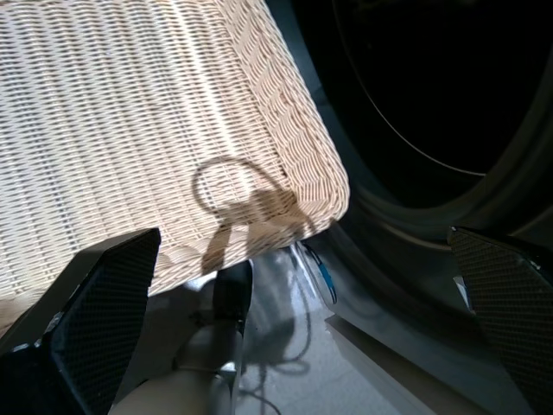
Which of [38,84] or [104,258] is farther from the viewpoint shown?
[38,84]

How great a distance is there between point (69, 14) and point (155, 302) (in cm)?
44.0

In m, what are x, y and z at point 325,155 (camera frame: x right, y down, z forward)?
(0.047, -0.047, 0.314)

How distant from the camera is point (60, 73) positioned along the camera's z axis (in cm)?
32.2

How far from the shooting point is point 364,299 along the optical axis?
38.1 cm

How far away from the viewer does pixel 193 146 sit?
34.7 cm

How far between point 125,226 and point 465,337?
292 mm

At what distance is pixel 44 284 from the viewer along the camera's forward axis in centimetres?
28.8

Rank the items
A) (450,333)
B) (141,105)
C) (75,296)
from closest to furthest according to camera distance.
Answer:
(75,296)
(450,333)
(141,105)

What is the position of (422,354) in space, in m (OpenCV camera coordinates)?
(0.129, 0.129, 0.292)

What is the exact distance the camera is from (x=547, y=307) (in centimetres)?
7.0

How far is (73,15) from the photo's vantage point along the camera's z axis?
1.089 feet

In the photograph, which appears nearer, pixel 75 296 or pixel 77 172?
pixel 75 296

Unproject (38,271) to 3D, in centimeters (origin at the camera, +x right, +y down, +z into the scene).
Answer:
(-20.4, 5.6, 29.0)

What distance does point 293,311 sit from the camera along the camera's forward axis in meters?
0.631

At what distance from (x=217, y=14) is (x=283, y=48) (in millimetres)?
107

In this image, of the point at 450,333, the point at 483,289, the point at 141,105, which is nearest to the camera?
the point at 483,289

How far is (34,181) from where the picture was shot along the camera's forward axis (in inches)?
11.91

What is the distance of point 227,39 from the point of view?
0.370 meters

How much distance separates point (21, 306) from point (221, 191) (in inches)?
7.59

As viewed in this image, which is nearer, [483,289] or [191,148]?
[483,289]

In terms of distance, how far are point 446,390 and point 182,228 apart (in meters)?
0.268

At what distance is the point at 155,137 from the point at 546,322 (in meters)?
0.333
